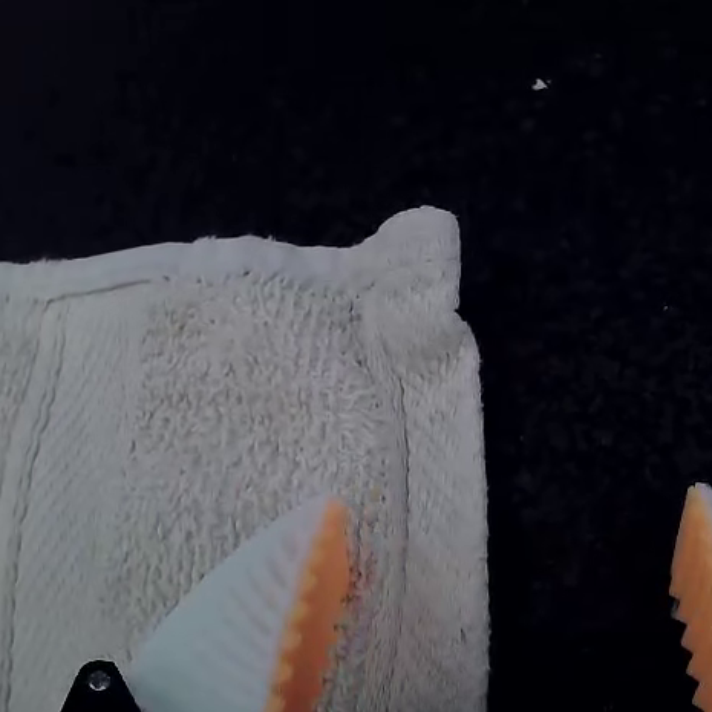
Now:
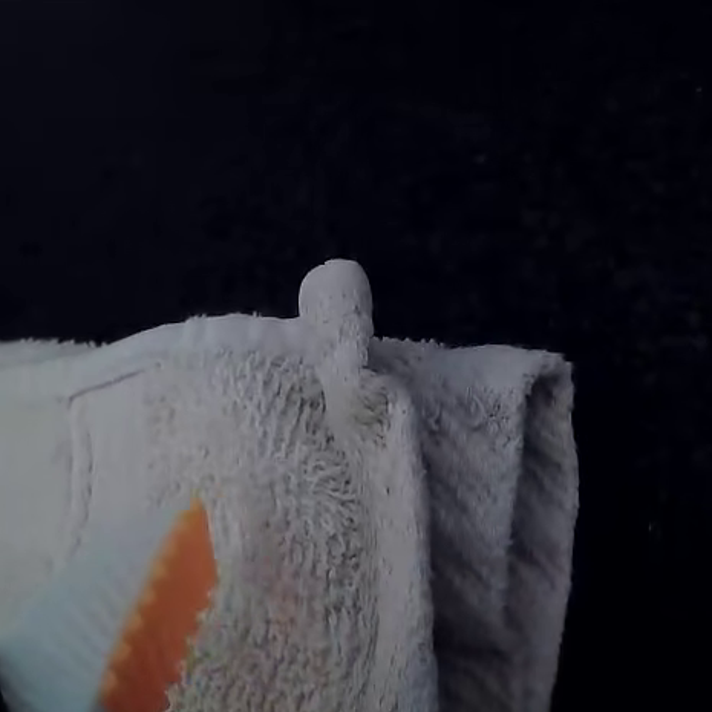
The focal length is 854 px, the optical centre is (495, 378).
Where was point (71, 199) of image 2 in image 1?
out of view
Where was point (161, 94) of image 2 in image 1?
out of view
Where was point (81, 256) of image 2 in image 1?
out of view
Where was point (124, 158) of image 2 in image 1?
out of view
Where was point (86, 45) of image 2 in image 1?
out of view
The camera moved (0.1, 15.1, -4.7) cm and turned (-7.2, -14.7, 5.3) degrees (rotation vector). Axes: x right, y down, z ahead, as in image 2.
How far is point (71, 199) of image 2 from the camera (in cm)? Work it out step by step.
Same point in image 1: out of view, so can't triangulate
Estimated depth ~ 20.3 cm
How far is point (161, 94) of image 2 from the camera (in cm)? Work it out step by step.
Same point in image 1: out of view, so can't triangulate
Estimated depth ~ 19.7 cm
